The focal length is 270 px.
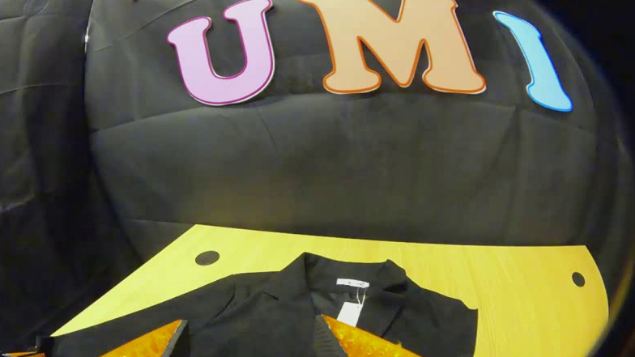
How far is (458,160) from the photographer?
0.520 m

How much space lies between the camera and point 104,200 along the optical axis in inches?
30.41

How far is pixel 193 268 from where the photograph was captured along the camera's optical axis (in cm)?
47.3

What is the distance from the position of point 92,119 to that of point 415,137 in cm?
99.9

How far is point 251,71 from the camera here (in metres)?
0.567

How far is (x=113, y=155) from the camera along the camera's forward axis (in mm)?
707

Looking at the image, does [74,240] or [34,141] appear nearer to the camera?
[34,141]

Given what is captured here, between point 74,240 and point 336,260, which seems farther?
point 74,240

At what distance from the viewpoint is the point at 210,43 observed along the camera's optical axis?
22.23 inches

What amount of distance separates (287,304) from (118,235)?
0.844 meters

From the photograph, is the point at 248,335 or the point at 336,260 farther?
the point at 336,260

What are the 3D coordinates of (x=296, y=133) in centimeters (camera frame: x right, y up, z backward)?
(-4.1, 11.3, -58.8)

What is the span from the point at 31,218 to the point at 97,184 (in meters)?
0.323

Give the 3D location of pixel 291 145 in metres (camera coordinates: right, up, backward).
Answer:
(-0.055, 0.086, -0.599)

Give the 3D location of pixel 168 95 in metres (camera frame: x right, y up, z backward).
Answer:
(-0.376, 0.283, -0.623)

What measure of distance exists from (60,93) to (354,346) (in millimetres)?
1096

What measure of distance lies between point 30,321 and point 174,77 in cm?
100.2

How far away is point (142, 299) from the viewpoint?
35.7 centimetres

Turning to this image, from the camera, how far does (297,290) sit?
1.280ft

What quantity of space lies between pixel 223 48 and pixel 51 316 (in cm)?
109.8

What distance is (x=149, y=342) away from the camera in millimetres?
82
